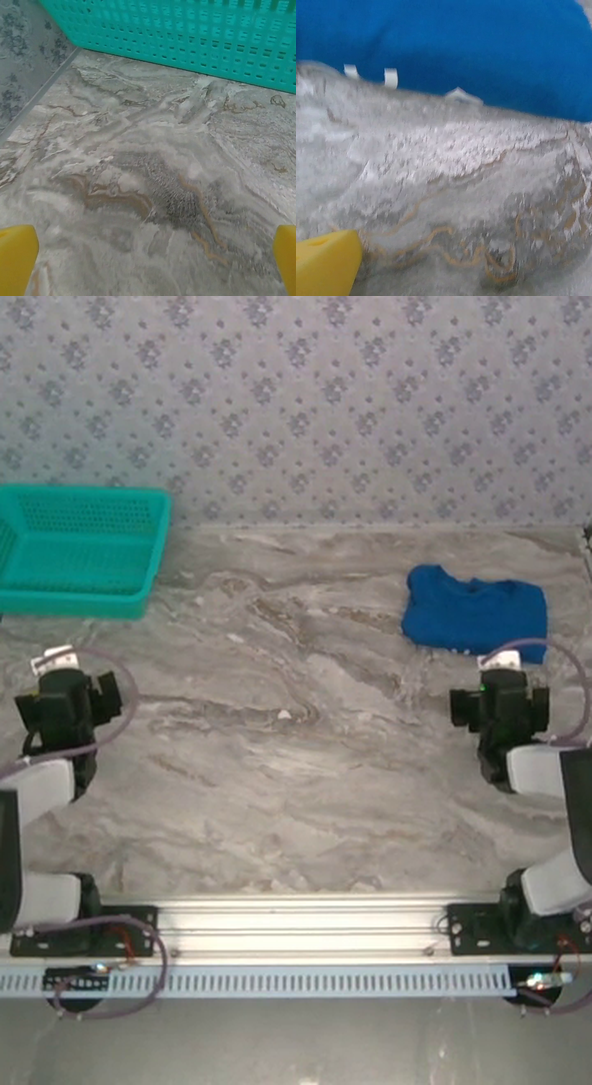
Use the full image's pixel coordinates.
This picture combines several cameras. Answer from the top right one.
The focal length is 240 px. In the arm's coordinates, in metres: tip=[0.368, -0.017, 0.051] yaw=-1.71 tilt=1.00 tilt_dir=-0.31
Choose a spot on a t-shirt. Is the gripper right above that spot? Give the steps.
T-shirt: at (463, 49)
Going straight down, the gripper lands at: (462, 251)
Error right in the image: about -0.009 m
Error up in the image: about 0.097 m
Image right, in the arm's axes = (cos(yaw), sin(yaw)) = (cos(-1.71), sin(-1.71)) = (-0.139, -0.990)
Image up, in the arm's axes = (-sin(yaw), cos(yaw)) = (0.990, -0.139)
Move = error right * image right + error up * image up = -0.009 * (-0.139, -0.990) + 0.097 * (0.990, -0.139) = (0.097, -0.005) m
Target = tip + move = (0.368, -0.017) + (0.097, -0.005) = (0.465, -0.022) m
Distance to move = sqrt(0.097^2 + (-0.005)^2) = 0.097 m
Lined up (within 0.02 m)? 0.097 >= 0.02, so no
